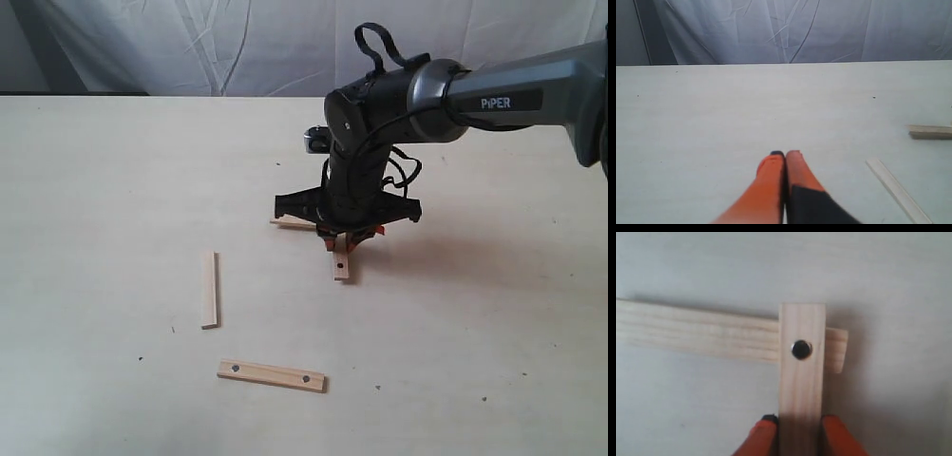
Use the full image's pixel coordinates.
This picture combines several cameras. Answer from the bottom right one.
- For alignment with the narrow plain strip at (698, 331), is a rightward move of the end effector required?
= no
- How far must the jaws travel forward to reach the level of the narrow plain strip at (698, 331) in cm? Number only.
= 1.7
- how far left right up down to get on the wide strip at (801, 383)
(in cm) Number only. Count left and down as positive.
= [0.0, -2.7]
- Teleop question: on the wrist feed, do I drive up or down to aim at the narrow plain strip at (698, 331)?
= up
